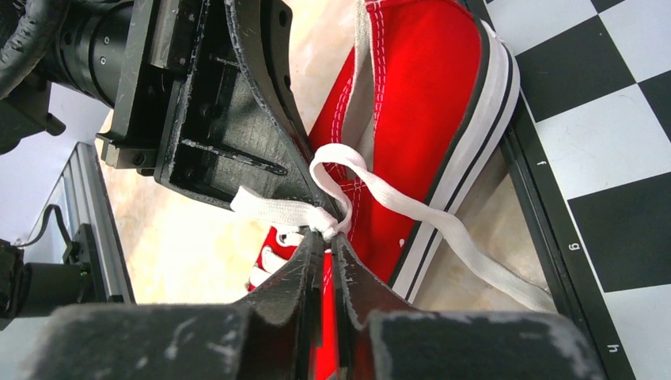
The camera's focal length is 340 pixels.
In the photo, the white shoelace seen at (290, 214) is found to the left of the gripper.
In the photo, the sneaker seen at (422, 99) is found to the right of the gripper.
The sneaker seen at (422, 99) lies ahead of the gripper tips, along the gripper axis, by 3.4 centimetres.
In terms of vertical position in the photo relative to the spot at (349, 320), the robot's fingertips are further up.
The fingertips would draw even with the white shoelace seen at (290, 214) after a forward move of 0.7 centimetres.
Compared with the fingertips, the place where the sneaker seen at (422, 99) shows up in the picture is higher.
